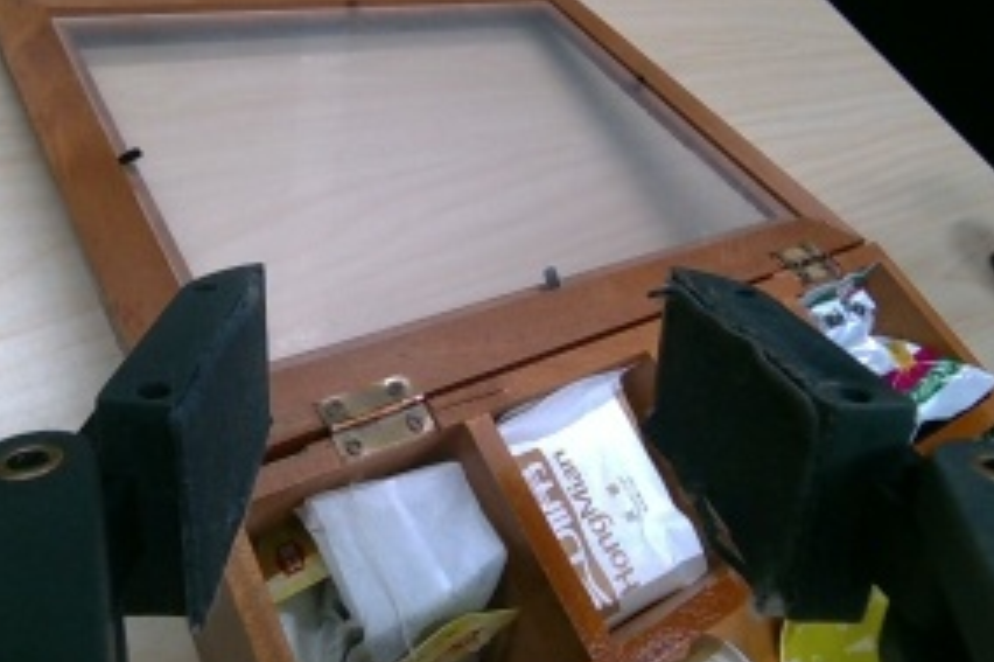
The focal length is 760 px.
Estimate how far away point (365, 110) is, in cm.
29.9
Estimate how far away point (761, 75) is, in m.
0.436
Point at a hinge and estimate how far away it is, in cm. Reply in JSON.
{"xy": [376, 418], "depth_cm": 16.8}
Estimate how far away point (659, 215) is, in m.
0.328
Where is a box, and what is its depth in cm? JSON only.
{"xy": [411, 138], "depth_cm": 30.0}
